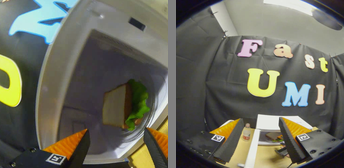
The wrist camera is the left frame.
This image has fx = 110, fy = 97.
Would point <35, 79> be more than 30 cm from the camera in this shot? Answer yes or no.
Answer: yes
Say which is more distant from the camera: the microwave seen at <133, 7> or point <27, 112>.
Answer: point <27, 112>
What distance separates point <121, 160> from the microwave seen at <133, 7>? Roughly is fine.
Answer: 36 cm
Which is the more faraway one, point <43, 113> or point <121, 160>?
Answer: point <121, 160>
